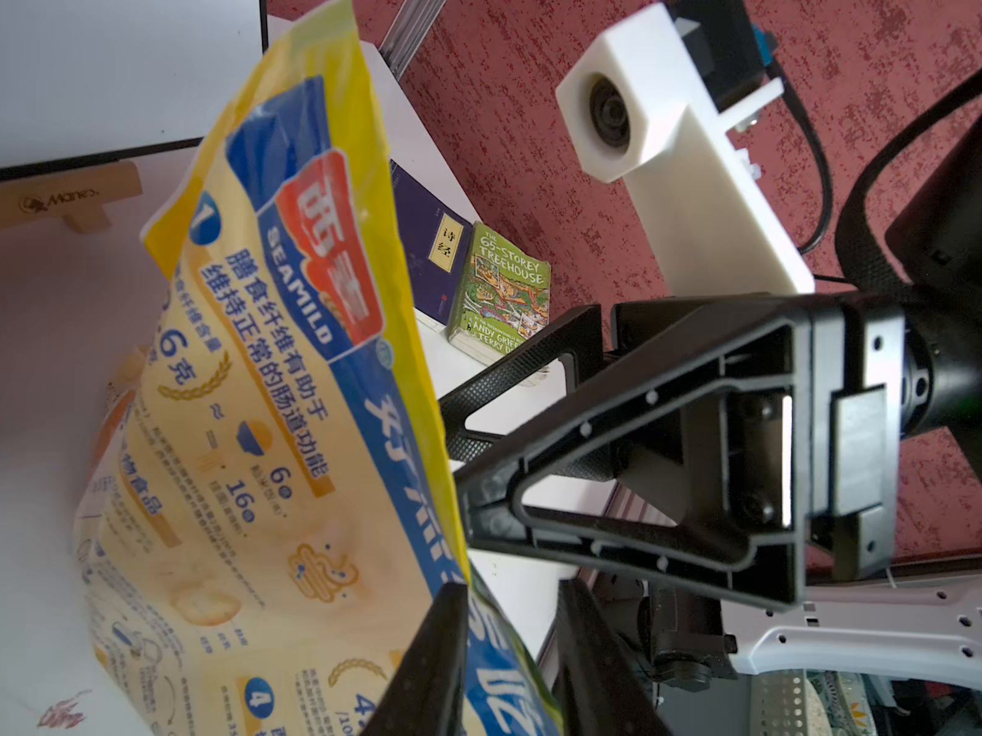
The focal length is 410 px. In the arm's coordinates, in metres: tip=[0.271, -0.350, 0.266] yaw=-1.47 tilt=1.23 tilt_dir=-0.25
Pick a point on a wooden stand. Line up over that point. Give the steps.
Wooden stand: pixel (69, 195)
Spot straight below the gripper: (482, 604)
Gap right in the image ≈ -0.163 m
Gap up in the image ≈ 0.198 m
Image right, in the arm's axes = (cos(yaw), sin(yaw)) = (cos(-1.47), sin(-1.47)) = (0.101, -0.995)
Image up, in the arm's axes = (-sin(yaw), cos(yaw)) = (0.995, 0.101)
Move = gap right * image right + gap up * image up = -0.163 * (0.101, -0.995) + 0.198 * (0.995, 0.101) = (0.181, 0.182) m
Goal = tip + move = (0.271, -0.350) + (0.181, 0.182) = (0.452, -0.168) m
Length of the move = sqrt(0.181^2 + 0.182^2) = 0.257 m
Lined up to begin with (within 0.02 m)? 0.257 >= 0.02, so no
